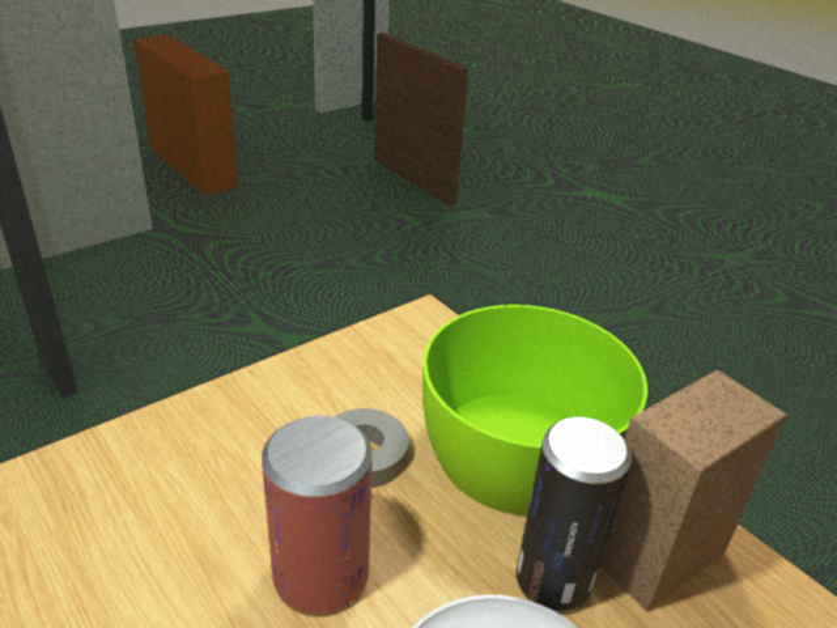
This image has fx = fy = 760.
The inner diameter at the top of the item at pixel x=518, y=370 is 7 inches.
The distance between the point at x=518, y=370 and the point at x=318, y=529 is 11 inches.
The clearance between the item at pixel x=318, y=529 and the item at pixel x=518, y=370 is 3 inches.
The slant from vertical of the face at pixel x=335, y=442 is 90 degrees.
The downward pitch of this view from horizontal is 35 degrees.
